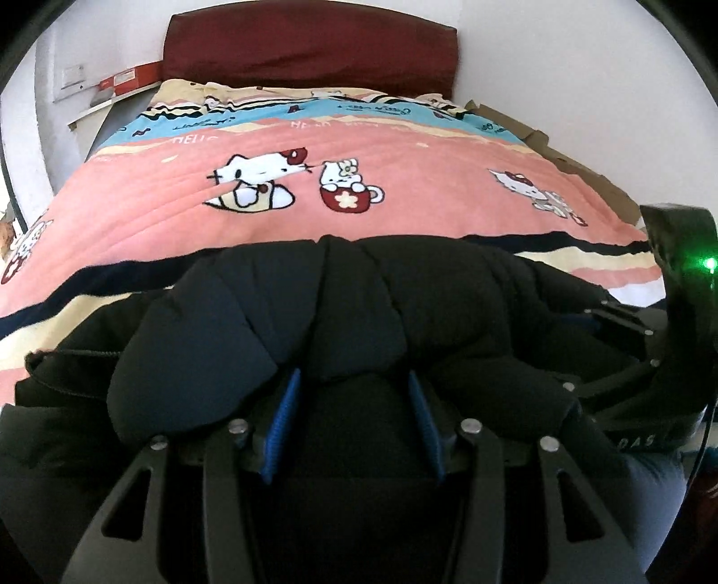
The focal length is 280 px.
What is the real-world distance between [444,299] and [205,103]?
1.131m

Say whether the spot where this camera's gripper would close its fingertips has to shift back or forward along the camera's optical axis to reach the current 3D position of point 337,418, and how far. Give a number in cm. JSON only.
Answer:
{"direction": "back", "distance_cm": 3.8}

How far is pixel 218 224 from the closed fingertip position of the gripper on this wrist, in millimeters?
216

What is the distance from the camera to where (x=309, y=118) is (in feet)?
1.958

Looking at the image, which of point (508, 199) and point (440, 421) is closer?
point (440, 421)

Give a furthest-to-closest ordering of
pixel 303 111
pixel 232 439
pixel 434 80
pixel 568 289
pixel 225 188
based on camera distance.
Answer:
1. pixel 434 80
2. pixel 303 111
3. pixel 225 188
4. pixel 568 289
5. pixel 232 439

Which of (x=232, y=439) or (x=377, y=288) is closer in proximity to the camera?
(x=232, y=439)

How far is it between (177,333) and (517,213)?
0.481 metres

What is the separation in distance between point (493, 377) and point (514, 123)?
128.1 centimetres

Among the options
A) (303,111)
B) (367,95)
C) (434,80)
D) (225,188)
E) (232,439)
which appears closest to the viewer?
(232,439)

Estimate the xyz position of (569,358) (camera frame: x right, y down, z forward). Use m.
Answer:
(0.120, 0.031, 0.118)

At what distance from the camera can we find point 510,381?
87 millimetres

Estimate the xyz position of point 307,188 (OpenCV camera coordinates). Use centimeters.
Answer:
(-6.3, -15.1, 34.0)

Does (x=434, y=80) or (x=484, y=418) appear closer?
(x=484, y=418)

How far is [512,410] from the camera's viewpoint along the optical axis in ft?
0.264

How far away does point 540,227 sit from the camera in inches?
14.55

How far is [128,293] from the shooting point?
0.168 metres

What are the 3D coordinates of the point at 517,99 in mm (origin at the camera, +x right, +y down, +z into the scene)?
(710, -888, 803)

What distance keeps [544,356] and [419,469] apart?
4.17 inches

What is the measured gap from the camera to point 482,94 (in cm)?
97.7

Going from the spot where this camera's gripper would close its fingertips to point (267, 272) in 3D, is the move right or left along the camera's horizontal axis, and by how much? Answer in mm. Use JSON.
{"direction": "left", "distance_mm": 37}

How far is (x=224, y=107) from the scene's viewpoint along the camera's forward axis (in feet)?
2.263

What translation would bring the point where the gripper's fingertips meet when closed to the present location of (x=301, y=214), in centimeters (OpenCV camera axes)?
(-6.2, -13.7, 17.4)

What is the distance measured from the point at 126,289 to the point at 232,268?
0.149 meters

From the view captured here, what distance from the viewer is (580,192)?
0.583m

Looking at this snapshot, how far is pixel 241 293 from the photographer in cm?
10.5

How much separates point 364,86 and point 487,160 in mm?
855
